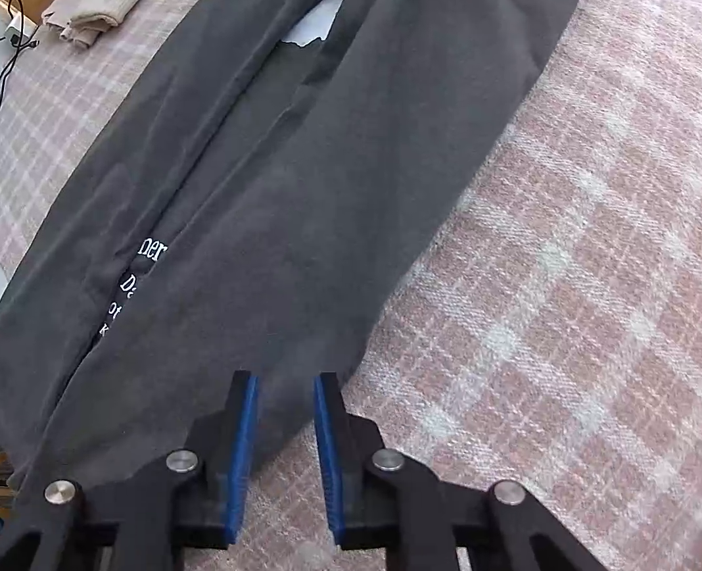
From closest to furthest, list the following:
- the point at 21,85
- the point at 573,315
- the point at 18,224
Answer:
the point at 573,315, the point at 18,224, the point at 21,85

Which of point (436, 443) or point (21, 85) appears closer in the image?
point (436, 443)

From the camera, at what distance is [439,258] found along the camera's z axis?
15.9cm

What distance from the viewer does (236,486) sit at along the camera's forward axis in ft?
0.235

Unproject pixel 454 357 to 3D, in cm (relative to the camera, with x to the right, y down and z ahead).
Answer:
(4.0, 2.7, 14.8)

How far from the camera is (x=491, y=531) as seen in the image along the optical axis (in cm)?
6.4

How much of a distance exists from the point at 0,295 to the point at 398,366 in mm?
321

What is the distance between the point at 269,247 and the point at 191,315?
1.78 inches

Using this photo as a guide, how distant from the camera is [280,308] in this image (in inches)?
6.10

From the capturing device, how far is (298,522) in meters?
0.146

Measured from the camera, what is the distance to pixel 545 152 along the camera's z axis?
157mm

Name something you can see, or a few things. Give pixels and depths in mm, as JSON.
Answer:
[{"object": "cloth", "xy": [612, 268], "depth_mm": 138}, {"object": "shirt", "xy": [316, 156], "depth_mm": 159}]

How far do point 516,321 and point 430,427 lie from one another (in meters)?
0.051

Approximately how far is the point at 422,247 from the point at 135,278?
0.145m

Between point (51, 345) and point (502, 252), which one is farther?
point (51, 345)

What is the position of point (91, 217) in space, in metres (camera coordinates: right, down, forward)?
(-0.157, -0.042, 0.208)

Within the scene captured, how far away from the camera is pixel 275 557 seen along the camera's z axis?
0.143 m

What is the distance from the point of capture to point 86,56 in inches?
11.65
